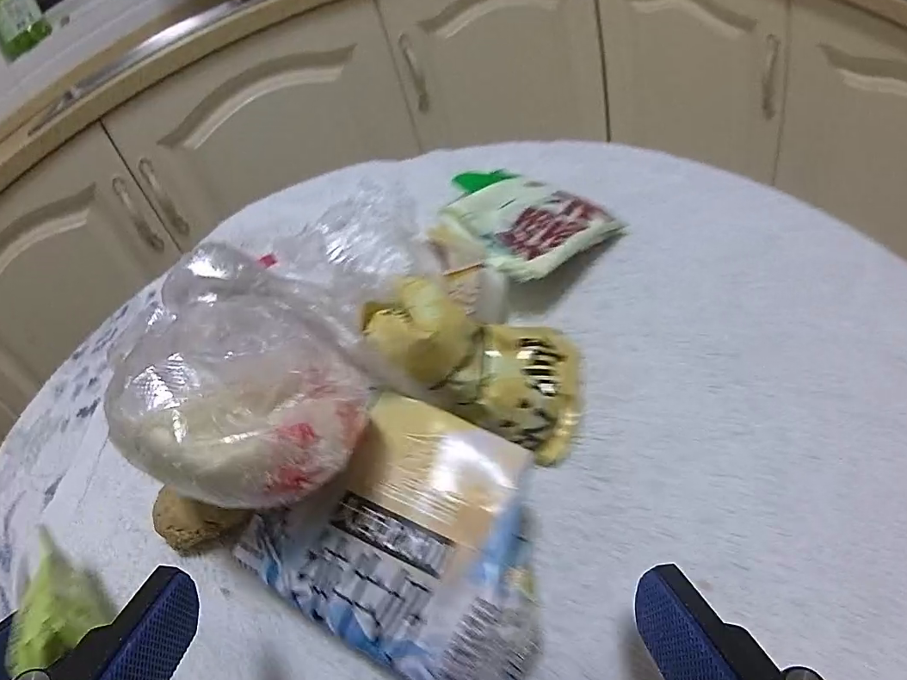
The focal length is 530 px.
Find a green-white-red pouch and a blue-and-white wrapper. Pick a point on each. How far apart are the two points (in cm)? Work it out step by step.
Green-white-red pouch: pixel (528, 222), depth ≈ 20.6 cm
Blue-and-white wrapper: pixel (416, 584), depth ≈ 12.4 cm
Gap in the image plane ≈ 13.0 cm
Depth gap = 20.6 − 12.4 = 8.2 cm
Total distance = √(gap in the image plane² + depth gap²) = √(13.0² + 8.2²) = 15.4 cm
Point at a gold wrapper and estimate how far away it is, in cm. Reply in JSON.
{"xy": [528, 386], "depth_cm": 15.5}
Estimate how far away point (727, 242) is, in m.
0.199
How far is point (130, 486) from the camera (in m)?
0.206
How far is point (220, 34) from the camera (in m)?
0.542
